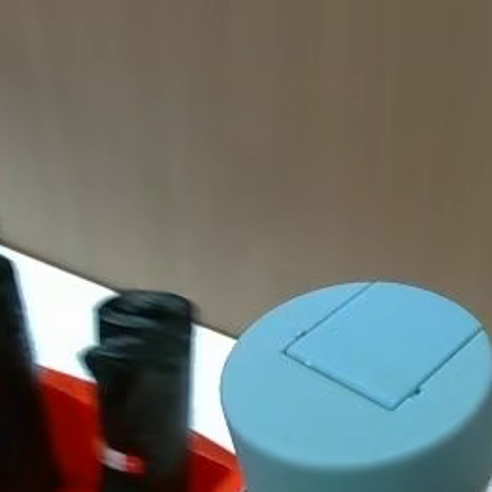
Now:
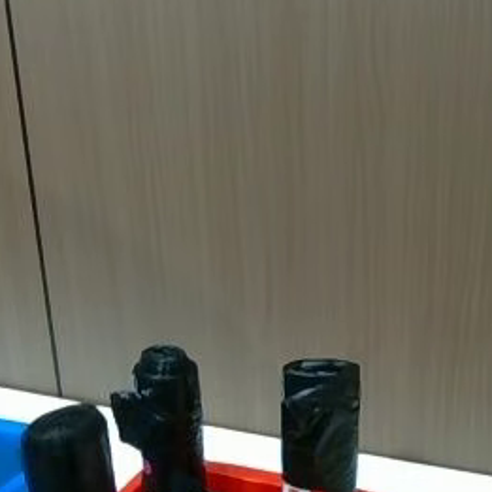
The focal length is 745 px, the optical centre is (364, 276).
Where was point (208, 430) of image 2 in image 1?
hidden
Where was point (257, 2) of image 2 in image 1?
out of view
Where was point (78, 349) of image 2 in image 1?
[6, 193]
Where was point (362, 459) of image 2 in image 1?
hidden
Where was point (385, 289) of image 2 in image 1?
[318, 184]
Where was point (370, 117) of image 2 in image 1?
out of view
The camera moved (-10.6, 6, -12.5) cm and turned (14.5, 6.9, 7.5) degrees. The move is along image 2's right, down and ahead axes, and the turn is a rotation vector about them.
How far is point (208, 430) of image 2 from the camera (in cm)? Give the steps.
Match in image 1: hidden, so can't triangulate
Depth ≈ 69.6 cm
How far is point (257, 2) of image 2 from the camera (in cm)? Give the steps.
Match in image 1: out of view, so can't triangulate
Depth ≈ 56.7 cm
